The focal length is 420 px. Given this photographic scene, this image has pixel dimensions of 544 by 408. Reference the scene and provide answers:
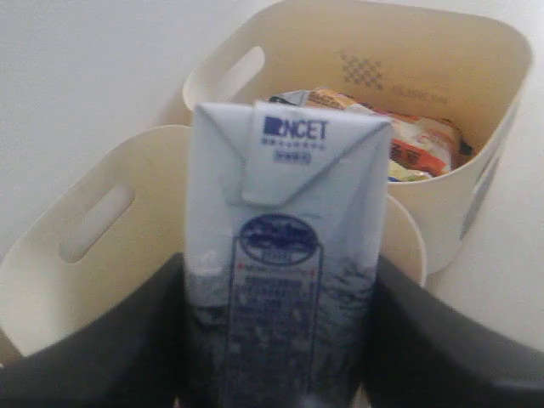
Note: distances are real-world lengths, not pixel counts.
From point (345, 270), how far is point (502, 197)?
1.109 feet

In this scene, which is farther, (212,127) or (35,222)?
(35,222)

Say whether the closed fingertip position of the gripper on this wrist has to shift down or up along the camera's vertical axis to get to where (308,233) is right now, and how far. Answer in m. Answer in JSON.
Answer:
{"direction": "up", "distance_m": 0.021}

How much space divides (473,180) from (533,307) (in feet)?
0.409

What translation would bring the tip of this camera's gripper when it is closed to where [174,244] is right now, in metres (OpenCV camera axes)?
(-0.094, 0.026, 0.286)

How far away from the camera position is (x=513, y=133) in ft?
1.357

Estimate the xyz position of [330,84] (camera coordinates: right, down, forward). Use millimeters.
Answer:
(67, -112, 466)

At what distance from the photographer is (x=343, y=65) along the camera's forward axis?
0.441 metres

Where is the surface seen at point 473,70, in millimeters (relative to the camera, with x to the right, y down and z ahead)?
(169, -95, 352)

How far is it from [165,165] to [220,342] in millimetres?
289

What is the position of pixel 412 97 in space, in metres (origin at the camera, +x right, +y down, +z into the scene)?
(0.142, -0.088, 0.419)

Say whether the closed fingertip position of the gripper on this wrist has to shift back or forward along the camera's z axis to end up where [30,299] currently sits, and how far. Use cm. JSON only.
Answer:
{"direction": "forward", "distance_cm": 16.2}

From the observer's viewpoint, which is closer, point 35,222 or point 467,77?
point 35,222

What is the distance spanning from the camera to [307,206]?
89 millimetres

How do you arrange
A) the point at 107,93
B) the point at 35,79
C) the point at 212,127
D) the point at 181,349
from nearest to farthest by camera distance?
the point at 181,349
the point at 212,127
the point at 35,79
the point at 107,93

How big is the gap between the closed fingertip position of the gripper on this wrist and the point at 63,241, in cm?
24.7

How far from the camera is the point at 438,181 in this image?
0.240 m

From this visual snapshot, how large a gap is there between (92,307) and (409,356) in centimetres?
32.0

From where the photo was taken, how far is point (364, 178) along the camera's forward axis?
0.090 meters

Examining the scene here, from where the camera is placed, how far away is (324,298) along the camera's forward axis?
0.297 feet

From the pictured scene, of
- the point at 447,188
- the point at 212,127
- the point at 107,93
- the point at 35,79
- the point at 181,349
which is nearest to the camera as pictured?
the point at 181,349

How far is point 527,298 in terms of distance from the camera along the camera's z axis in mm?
315

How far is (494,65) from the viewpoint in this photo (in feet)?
1.077

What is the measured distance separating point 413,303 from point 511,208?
13.06 inches

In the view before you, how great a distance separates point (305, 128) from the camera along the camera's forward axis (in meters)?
0.087

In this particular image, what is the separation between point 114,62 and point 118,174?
8.9 centimetres

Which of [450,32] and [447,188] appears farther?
[450,32]
